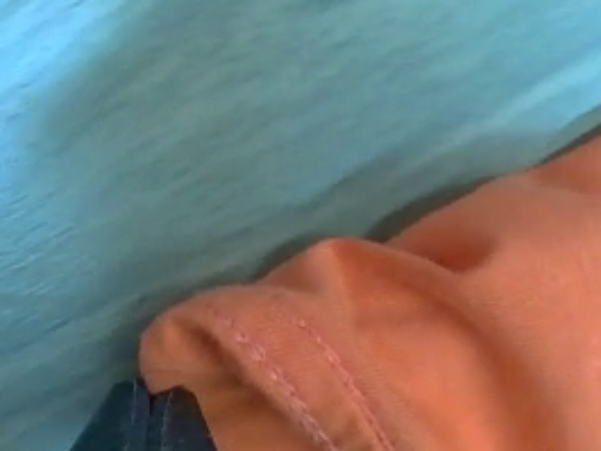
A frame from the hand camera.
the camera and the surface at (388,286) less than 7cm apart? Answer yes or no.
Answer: no
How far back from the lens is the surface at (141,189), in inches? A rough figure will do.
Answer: around 6in
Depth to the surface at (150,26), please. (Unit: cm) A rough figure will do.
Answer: around 13cm
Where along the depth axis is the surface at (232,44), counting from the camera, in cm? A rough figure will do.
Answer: around 14cm
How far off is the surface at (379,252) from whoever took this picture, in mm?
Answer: around 134mm
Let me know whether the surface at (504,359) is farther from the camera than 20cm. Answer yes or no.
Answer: no
